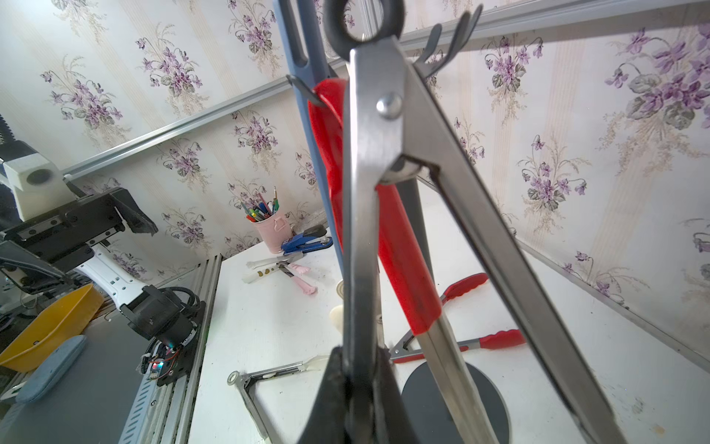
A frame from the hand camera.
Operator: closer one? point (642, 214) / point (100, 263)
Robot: point (642, 214)
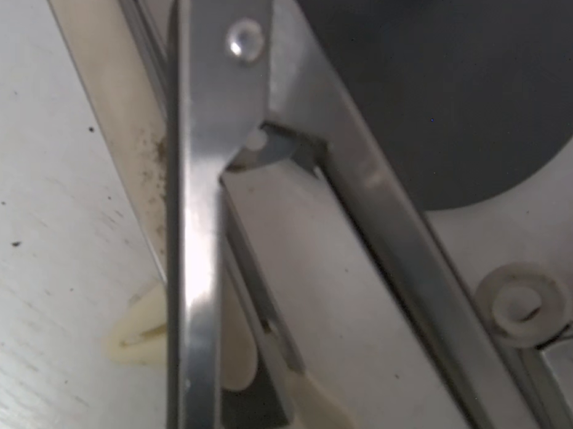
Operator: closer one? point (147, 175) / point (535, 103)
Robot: point (147, 175)
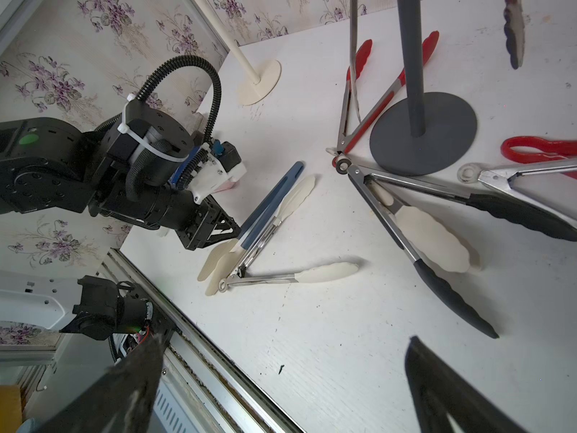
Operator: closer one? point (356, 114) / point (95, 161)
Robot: point (95, 161)
